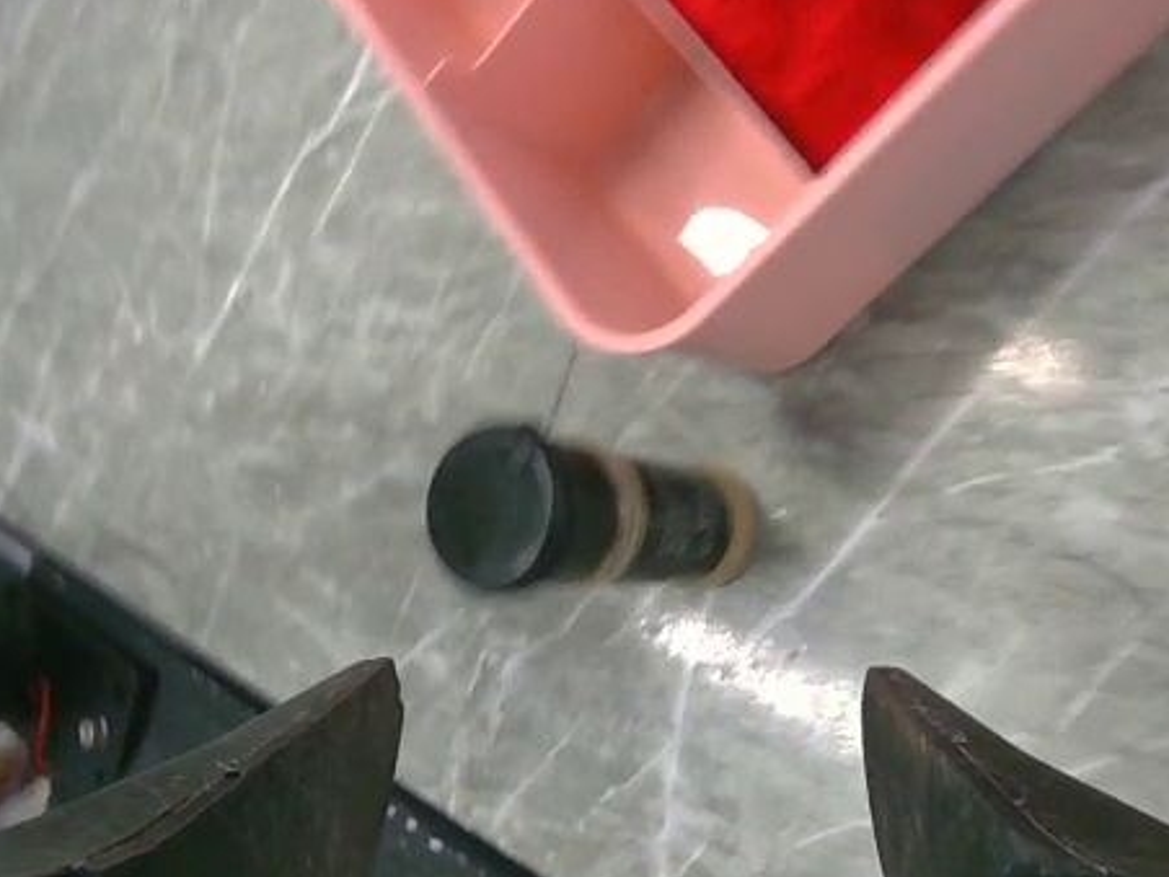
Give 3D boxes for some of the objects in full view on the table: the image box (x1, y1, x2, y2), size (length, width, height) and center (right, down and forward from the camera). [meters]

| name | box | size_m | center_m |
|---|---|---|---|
| black cylindrical bottle | [427, 424, 760, 590] | [0.038, 0.036, 0.107] | [0.010, 0.022, 0.274] |

